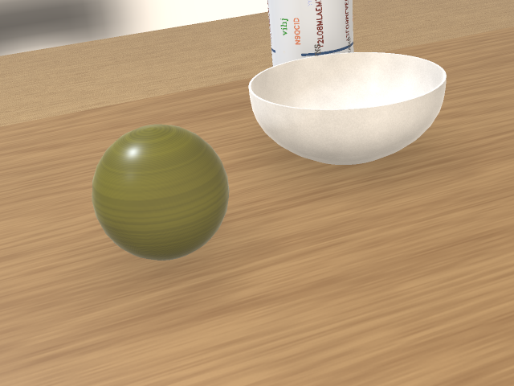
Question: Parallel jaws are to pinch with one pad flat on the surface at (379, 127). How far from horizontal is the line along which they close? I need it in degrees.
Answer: 9 deg

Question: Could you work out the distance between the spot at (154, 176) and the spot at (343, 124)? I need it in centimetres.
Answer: 12.4 centimeters

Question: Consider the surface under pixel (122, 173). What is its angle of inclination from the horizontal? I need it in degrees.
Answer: 50 deg

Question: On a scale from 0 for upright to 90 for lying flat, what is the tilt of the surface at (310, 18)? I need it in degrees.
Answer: 0 deg

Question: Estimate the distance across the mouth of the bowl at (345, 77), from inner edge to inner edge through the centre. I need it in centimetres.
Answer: 12.2 centimeters

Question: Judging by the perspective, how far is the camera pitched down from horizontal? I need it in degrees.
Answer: 26 deg

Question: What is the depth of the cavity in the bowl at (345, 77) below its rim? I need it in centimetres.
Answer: 4.6 centimeters

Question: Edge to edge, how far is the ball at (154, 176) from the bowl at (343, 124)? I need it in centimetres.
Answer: 6.2 centimeters

